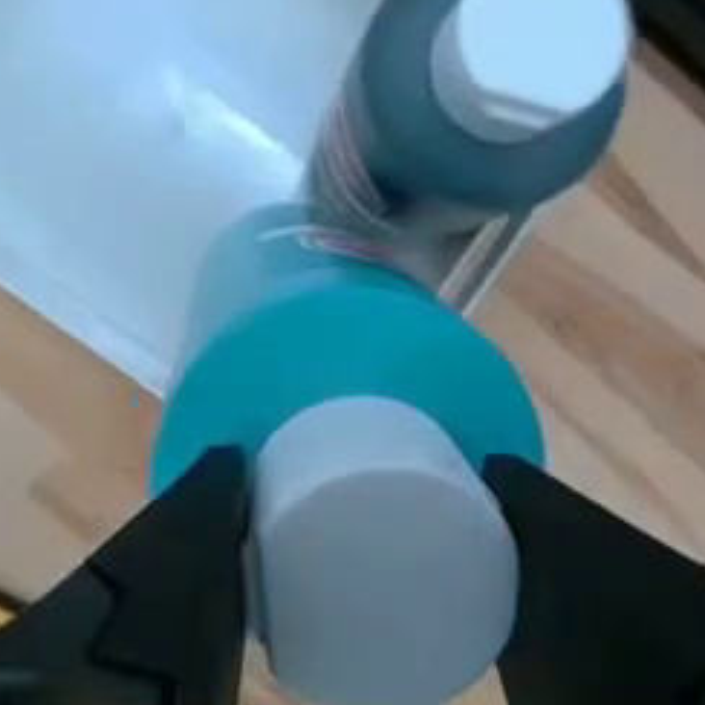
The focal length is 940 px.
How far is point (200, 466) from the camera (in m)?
0.10
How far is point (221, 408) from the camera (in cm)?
11.3
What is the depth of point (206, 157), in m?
0.31
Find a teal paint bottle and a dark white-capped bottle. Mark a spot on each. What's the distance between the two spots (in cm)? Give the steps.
Teal paint bottle: pixel (339, 374), depth ≈ 11.2 cm
Dark white-capped bottle: pixel (481, 105), depth ≈ 14.9 cm
Difference in the image plane ≈ 4.8 cm
Depth difference = 14.9 − 11.2 = 3.7 cm
Distance = √(difference in the image plane² + depth difference²) = √(4.8² + 3.7²) = 6.1 cm
